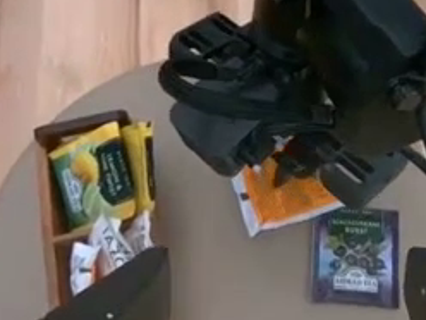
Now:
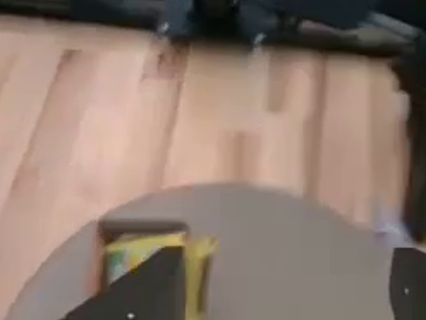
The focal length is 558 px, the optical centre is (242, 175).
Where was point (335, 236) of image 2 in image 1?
hidden
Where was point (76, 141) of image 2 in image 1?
[42, 31]
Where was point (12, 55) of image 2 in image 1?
out of view
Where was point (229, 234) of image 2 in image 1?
hidden
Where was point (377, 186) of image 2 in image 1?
hidden
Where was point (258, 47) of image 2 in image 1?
out of view
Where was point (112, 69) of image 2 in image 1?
out of view
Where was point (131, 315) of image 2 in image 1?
on the gripper
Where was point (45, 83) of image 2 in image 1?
out of view
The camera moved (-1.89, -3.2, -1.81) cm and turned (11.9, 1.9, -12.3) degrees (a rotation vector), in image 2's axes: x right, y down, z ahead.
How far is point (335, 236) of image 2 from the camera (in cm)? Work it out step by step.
Match in image 1: hidden, so can't triangulate
Depth ≈ 51.9 cm
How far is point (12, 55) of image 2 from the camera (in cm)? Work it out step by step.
Match in image 1: out of view, so can't triangulate
Depth ≈ 61.4 cm
